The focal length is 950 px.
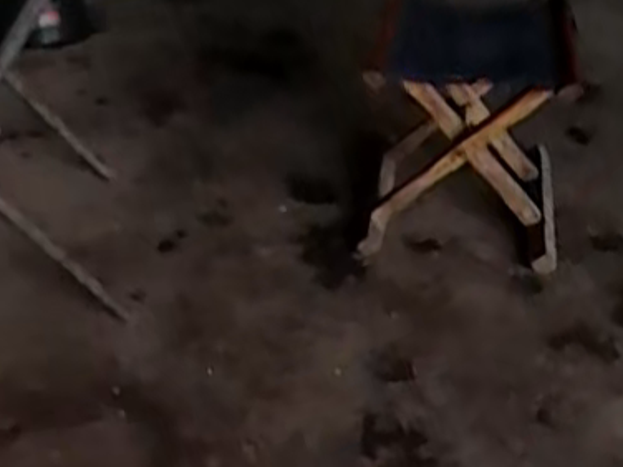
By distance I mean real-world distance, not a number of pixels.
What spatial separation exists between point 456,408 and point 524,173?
46.9 centimetres

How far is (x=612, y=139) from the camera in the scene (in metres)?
1.58

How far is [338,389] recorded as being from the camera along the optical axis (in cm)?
105.0

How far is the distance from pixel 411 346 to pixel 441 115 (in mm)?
330

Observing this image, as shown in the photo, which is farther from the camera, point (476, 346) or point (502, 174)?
point (502, 174)

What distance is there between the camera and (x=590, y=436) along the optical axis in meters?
1.00

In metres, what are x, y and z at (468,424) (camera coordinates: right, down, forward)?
(0.169, 0.207, 1.019)

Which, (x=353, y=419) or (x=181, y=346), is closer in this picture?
(x=353, y=419)

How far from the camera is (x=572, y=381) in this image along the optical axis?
1071mm

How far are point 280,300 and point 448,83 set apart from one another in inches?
15.08

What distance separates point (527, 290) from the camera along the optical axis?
1.21 metres

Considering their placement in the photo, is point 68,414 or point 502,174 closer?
point 68,414

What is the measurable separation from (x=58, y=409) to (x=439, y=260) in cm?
51.5

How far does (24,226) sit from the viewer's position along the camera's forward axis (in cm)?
105.5

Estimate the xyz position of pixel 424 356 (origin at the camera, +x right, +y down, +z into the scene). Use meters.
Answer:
(0.134, 0.146, 1.118)

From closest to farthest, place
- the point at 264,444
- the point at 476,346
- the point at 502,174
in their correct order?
the point at 264,444 → the point at 476,346 → the point at 502,174

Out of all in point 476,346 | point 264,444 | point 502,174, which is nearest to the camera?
point 264,444

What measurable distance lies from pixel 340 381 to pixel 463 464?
17.2cm

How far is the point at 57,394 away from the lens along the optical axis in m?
1.10

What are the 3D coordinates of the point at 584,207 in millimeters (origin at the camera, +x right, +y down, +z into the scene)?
(414, -39, 1423)

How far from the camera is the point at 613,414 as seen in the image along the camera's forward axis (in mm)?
1024

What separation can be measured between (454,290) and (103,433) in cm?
47.4

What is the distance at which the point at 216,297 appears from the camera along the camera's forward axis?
117.2 cm
